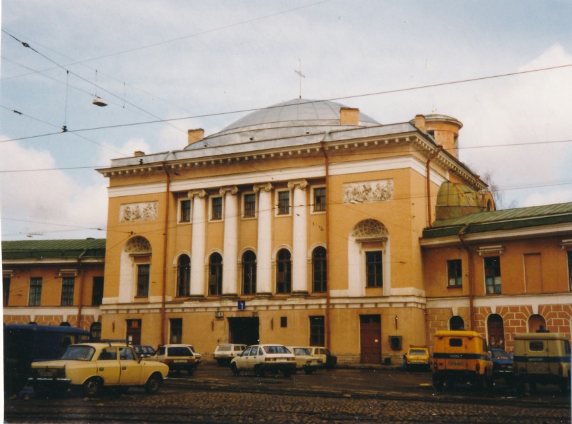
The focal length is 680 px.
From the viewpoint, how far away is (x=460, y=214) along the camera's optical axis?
41.2 meters

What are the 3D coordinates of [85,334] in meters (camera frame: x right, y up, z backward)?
(-7.78, -4.75, -26.33)

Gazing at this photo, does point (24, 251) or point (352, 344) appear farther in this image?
point (24, 251)

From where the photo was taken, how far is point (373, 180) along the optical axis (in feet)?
128

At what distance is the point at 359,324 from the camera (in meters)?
38.3

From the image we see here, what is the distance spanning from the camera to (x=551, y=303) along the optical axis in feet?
111

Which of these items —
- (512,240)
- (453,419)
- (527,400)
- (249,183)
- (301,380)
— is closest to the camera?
(453,419)

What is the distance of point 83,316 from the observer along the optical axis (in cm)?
4819

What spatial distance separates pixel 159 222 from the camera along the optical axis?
4528 cm

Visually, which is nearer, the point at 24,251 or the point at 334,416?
the point at 334,416

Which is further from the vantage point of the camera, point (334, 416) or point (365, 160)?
point (365, 160)

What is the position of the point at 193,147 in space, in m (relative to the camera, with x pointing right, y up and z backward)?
(-6.69, 4.67, -49.12)

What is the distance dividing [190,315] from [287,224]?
27.8 ft

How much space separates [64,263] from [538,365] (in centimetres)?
3632

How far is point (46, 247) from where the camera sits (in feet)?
176

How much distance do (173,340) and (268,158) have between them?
13.2 meters

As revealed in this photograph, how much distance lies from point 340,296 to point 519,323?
9.80 metres

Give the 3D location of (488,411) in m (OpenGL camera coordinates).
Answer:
(4.89, -4.81, -16.42)

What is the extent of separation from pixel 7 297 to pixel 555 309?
37144 millimetres

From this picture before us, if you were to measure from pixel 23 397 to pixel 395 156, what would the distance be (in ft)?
83.9

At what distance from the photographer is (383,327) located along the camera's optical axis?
37.6m

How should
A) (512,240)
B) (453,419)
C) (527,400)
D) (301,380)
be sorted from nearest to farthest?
1. (453,419)
2. (527,400)
3. (301,380)
4. (512,240)

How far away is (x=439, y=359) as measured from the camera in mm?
23406
